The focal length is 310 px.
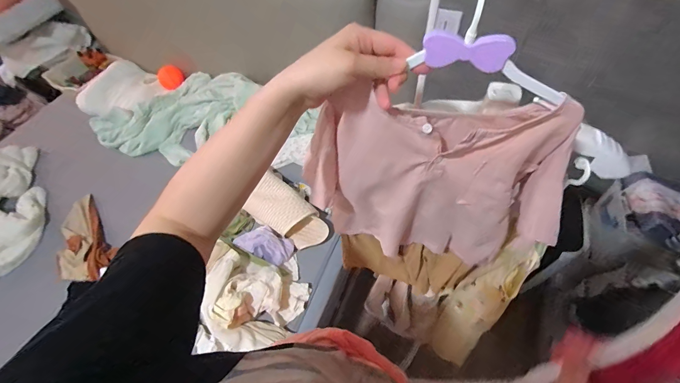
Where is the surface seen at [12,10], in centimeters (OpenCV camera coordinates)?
(-174.2, -96.3, 162.5)

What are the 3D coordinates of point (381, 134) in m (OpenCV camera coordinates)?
(0.055, -0.075, 0.400)

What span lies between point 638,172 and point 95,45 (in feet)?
8.554

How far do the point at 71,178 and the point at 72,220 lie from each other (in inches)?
7.93

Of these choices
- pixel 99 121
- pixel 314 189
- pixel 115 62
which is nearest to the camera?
pixel 314 189

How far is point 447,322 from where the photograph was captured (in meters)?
0.982

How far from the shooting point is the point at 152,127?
1.316 metres

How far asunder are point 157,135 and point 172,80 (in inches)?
15.20

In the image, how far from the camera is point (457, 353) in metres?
0.938

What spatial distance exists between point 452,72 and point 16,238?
160.8 centimetres

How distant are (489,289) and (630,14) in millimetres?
963

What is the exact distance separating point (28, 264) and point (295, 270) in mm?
968

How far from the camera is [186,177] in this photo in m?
0.357

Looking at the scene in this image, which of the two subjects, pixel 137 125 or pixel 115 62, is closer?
pixel 137 125

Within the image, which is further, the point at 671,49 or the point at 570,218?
the point at 570,218

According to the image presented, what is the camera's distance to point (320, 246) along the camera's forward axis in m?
1.052

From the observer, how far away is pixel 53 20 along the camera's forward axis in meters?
1.752

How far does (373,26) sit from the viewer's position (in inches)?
41.25

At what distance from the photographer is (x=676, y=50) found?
92.4 centimetres

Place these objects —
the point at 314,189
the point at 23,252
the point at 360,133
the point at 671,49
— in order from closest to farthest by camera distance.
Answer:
the point at 360,133 < the point at 314,189 < the point at 671,49 < the point at 23,252

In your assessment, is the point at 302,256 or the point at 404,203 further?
the point at 302,256

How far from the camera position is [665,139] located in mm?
1034

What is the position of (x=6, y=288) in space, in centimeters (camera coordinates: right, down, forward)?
(-116.0, 33.6, 106.3)
